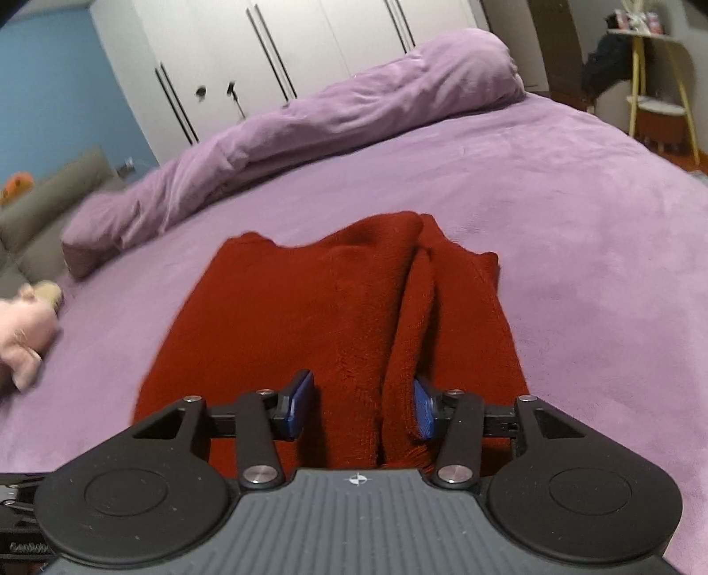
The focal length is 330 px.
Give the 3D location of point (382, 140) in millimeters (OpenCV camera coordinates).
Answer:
(56, -350, 666)

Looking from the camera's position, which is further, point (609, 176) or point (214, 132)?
point (214, 132)

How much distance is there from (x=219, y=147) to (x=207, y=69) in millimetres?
1563

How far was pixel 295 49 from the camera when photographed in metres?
1.553

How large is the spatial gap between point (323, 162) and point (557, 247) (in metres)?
0.580

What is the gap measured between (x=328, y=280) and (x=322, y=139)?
0.605m

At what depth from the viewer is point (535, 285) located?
207 mm

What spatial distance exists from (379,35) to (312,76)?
1.602 ft

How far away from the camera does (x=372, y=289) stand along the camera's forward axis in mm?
164

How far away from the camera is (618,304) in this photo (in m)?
0.163

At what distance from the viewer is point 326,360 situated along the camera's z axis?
5.82 inches

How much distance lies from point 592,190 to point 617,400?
0.768 feet

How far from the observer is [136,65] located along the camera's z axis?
152.4 centimetres

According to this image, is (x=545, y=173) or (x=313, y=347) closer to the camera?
(x=313, y=347)

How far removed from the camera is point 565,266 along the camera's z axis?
0.678 feet

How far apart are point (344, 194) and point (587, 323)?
15.18 inches

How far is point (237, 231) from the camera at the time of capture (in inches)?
21.33

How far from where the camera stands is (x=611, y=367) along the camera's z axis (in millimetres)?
137

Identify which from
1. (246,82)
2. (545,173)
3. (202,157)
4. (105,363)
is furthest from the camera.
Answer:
(246,82)

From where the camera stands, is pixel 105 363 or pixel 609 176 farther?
pixel 105 363

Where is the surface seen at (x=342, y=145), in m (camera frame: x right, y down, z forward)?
(-0.034, -0.349, 0.688)

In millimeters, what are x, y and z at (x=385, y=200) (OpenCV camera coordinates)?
(35, -126, 403)

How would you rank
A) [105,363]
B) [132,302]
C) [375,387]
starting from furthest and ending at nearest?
[132,302], [105,363], [375,387]
